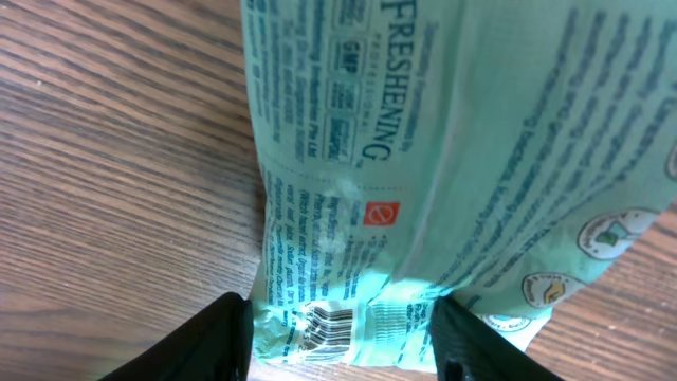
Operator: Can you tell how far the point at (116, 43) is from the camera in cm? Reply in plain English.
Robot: The camera's distance to the point at (116, 43) comes out to 7.7 cm.
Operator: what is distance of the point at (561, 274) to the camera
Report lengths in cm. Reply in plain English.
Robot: The estimated depth of the point at (561, 274) from the camera is 7.6 cm.
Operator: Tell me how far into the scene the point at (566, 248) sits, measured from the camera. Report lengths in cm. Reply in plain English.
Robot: Measured from the camera, the point at (566, 248) is 7.2 cm away.
